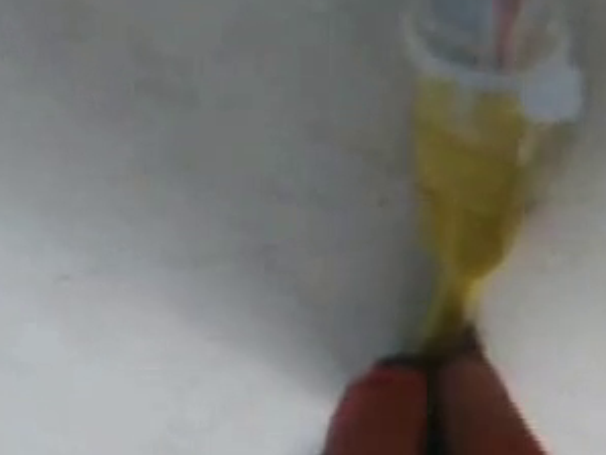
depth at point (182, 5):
0.107 metres.
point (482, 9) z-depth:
0.095 metres.
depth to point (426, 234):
0.113 metres.
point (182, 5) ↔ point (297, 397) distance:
0.054 metres.
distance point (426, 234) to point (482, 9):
0.029 metres.
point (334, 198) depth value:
0.114 metres.
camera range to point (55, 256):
0.133 metres.
